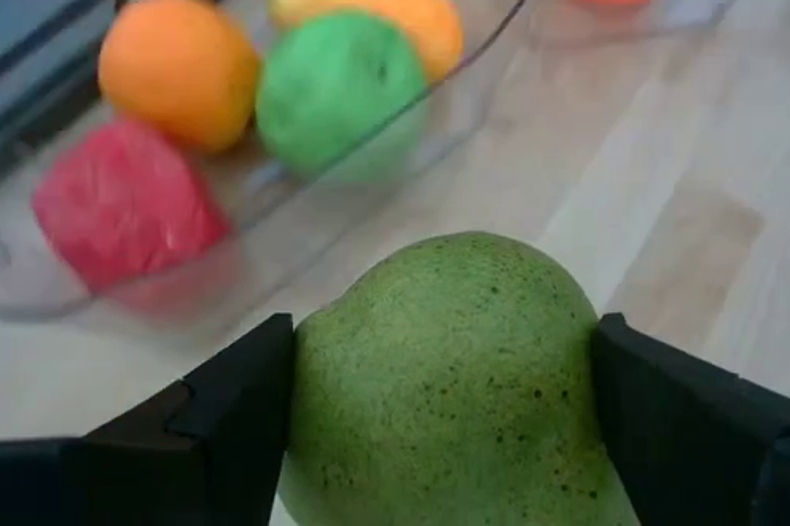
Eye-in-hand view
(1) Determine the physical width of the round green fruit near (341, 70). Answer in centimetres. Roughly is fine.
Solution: 7 centimetres
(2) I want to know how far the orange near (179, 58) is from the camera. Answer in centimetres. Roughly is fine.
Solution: 24 centimetres
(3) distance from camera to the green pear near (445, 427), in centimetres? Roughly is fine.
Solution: 8 centimetres
